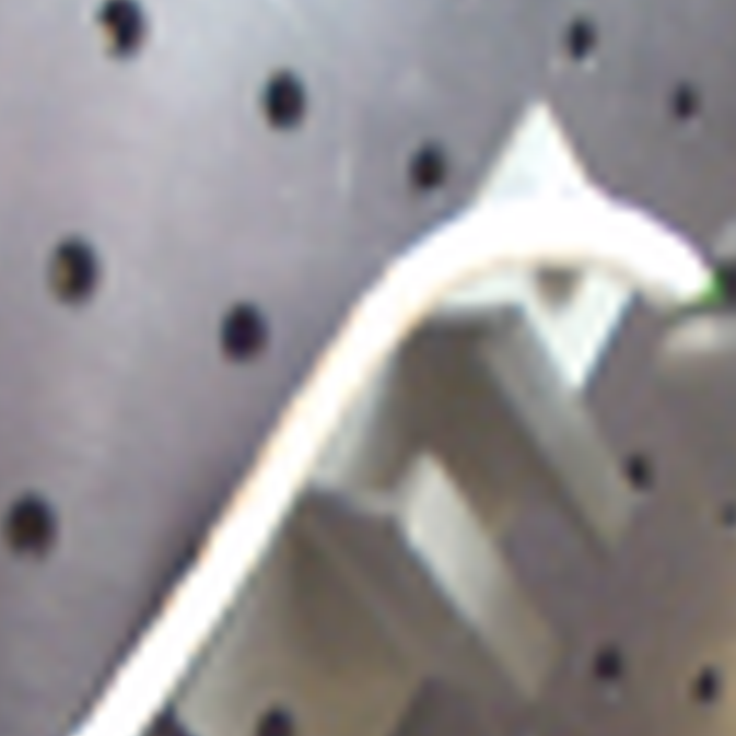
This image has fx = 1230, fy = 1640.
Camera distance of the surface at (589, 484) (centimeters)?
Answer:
Roughly 15.8 cm.
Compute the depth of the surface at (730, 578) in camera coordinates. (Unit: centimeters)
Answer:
Roughly 21.5 cm.
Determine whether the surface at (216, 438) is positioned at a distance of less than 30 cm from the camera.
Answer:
Yes.
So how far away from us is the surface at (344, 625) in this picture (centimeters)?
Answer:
Roughly 16.9 cm.
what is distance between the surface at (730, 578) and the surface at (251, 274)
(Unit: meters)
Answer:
Roughly 0.103 m.
